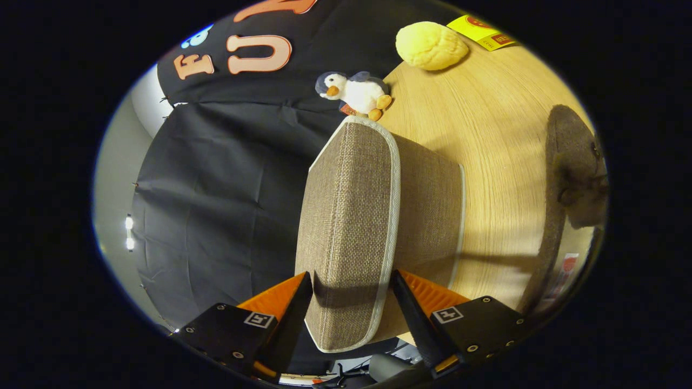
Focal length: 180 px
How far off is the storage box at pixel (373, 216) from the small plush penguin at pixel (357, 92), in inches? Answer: 17.2 inches
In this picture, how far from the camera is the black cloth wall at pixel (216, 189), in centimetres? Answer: 70.0 centimetres
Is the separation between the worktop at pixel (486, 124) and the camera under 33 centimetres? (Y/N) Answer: Y
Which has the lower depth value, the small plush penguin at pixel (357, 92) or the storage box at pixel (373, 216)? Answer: the storage box
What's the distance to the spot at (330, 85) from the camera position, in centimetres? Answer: 36.9 centimetres
